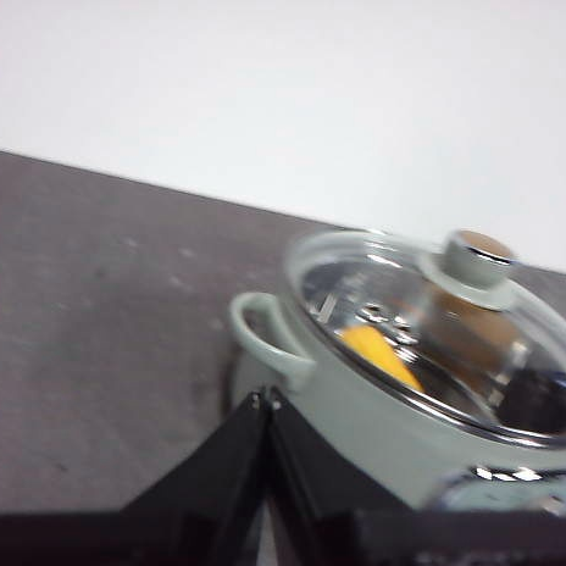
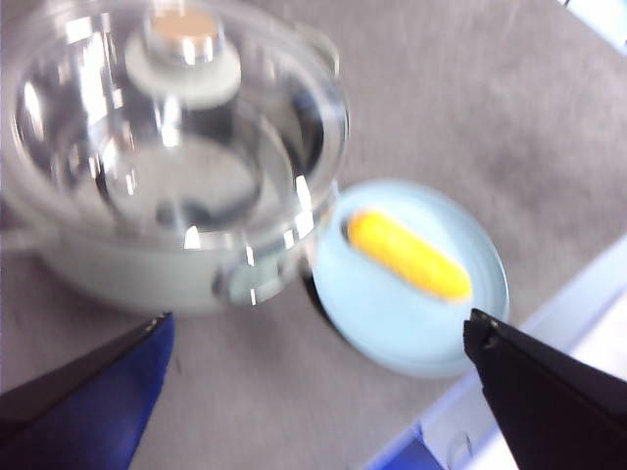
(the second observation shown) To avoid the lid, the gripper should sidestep right.
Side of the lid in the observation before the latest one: right.
